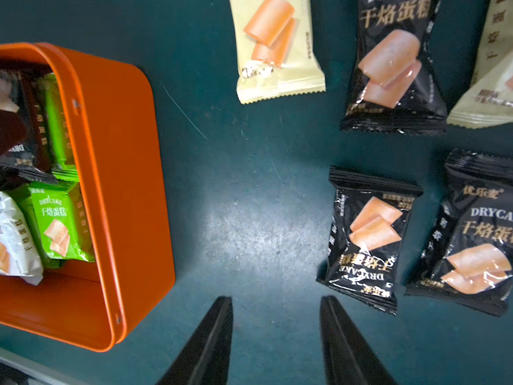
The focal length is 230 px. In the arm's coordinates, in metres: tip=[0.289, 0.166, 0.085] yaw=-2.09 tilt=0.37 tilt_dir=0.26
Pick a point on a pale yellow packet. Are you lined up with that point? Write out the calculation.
Pale yellow packet: pixel (271, 8)
Going straight down, the gripper lands at: (300, 236)
Error right in the image ≈ -0.018 m
Error up in the image ≈ 0.131 m
Image right, in the arm's axes = (cos(yaw), sin(yaw)) = (cos(-2.09), sin(-2.09)) = (-0.496, -0.868)
Image up, in the arm's axes = (-sin(yaw), cos(yaw)) = (0.868, -0.496)
Move = error right × image right + error up × image up = -0.018 × (-0.496, -0.868) + 0.131 × (0.868, -0.496) = (0.123, -0.049) m
Target = tip + move = (0.289, 0.166) + (0.123, -0.049) = (0.412, 0.117) m
Distance to move = √(0.123² + (-0.049)²) = 0.132 m
Lined up (within 0.02 m)? 0.132 ≥ 0.02, so no
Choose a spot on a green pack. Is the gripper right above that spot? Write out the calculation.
Green pack: pixel (58, 202)
Going straight down, the gripper lands at: (300, 236)
Error right in the image ≈ -0.190 m
Error up in the image ≈ 0.017 m
Image right, in the arm's axes = (cos(yaw), sin(yaw)) = (cos(-2.09), sin(-2.09)) = (-0.496, -0.868)
Image up, in the arm's axes = (-sin(yaw), cos(yaw)) = (0.868, -0.496)
Move = error right × image right + error up × image up = -0.190 × (-0.496, -0.868) + 0.017 × (0.868, -0.496) = (0.109, 0.156) m
Target = tip + move = (0.289, 0.166) + (0.109, 0.156) = (0.398, 0.322) m
Distance to move = √(0.109² + 0.156²) = 0.190 m
Lined up (within 0.02 m)? 0.190 ≥ 0.02, so no
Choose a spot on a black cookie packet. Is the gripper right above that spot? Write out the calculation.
Black cookie packet: pixel (396, 102)
Going straight down, the gripper lands at: (300, 236)
Error right in the image ≈ 0.048 m
Error up in the image ≈ 0.083 m
Image right, in the arm's axes = (cos(yaw), sin(yaw)) = (cos(-2.09), sin(-2.09)) = (-0.496, -0.868)
Image up, in the arm's axes = (-sin(yaw), cos(yaw)) = (0.868, -0.496)
Move = error right × image right + error up × image up = 0.048 × (-0.496, -0.868) + 0.083 × (0.868, -0.496) = (0.048, -0.083) m
Target = tip + move = (0.289, 0.166) + (0.048, -0.083) = (0.337, 0.083) m
Distance to move = √(0.048² + (-0.083)²) = 0.096 m
Lined up (within 0.02 m)? 0.096 ≥ 0.02, so no
